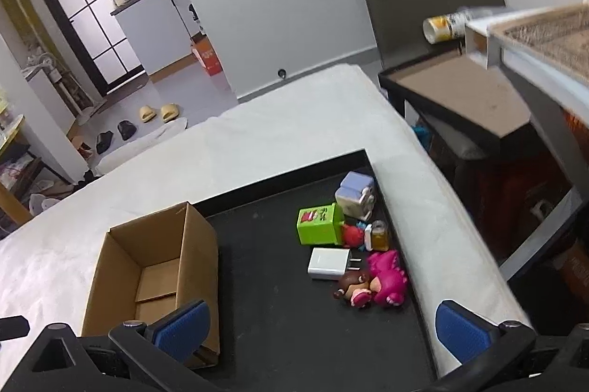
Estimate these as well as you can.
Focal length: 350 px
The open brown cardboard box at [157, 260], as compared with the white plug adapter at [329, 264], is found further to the left in the image.
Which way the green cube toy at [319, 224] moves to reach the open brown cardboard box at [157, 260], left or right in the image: left.
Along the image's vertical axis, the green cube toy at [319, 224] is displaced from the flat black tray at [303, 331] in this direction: up.
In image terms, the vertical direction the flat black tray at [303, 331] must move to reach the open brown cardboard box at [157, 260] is up.
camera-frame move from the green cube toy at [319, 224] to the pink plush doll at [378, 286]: 6 centimeters to the right, 6 centimeters down and 5 centimeters back
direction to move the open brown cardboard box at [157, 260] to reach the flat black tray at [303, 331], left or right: right
